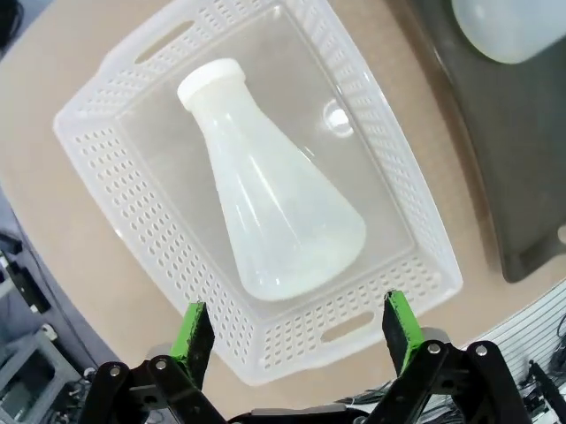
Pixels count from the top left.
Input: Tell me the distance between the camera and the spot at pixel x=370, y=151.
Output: 26.8 cm.
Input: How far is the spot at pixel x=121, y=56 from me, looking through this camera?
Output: 17.8 cm.
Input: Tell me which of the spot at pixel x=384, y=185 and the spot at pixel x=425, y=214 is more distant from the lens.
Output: The spot at pixel x=384, y=185.
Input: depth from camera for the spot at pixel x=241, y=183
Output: 21.0 cm.
